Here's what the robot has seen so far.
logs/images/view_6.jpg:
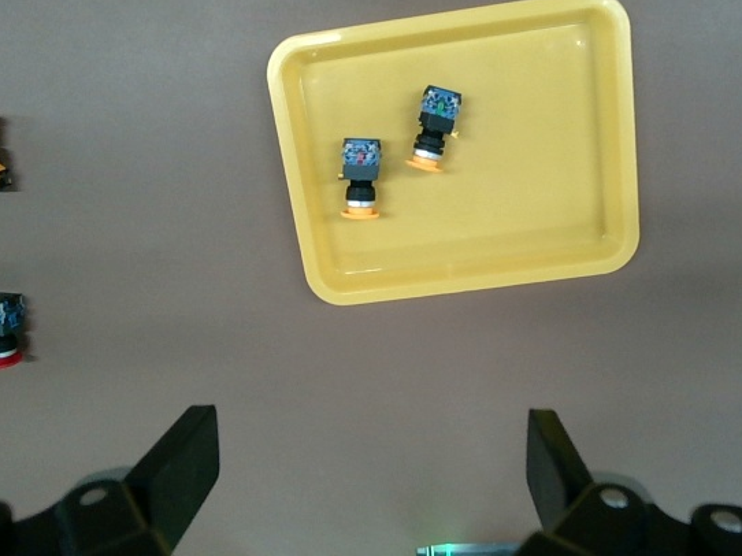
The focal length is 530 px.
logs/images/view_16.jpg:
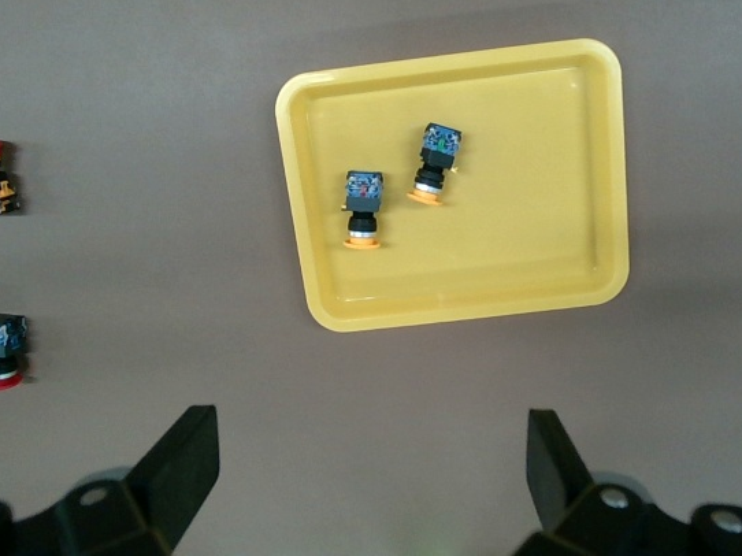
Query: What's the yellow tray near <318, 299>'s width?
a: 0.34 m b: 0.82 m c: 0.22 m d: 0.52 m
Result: a
